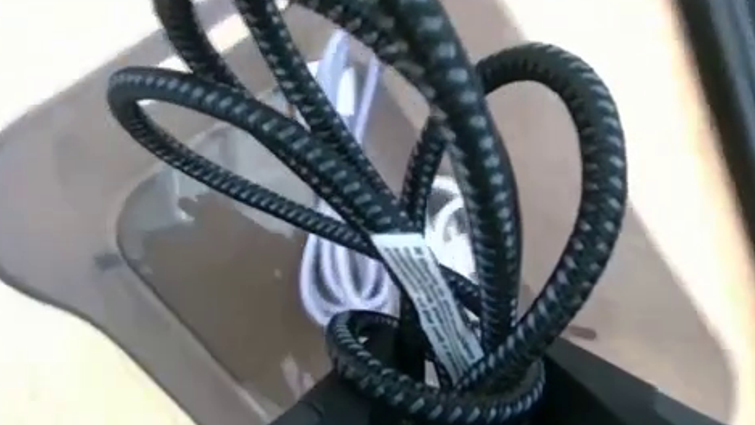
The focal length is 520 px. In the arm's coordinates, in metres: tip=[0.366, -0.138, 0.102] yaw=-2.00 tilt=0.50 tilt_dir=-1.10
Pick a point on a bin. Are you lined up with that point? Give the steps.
Bin: pixel (44, 218)
Spot straight below the gripper: (356, 319)
Gap right in the picture ~ -0.108 m
Gap up in the picture ~ 0.035 m
Picture right, in the arm's axes = (cos(yaw), sin(yaw)) = (cos(-2.00), sin(-2.00)) = (-0.416, -0.909)
Picture up, in the arm's axes = (-sin(yaw), cos(yaw)) = (0.909, -0.416)
Move = gap right * picture right + gap up * picture up = -0.108 * (-0.416, -0.909) + 0.035 * (0.909, -0.416) = (0.077, 0.084) m
Target = tip + move = (0.366, -0.138) + (0.077, 0.084) = (0.443, -0.054) m
Length of the move = sqrt(0.077**2 + 0.084**2) = 0.114 m
Lined up (within 0.02 m)? 0.114 >= 0.02, so no
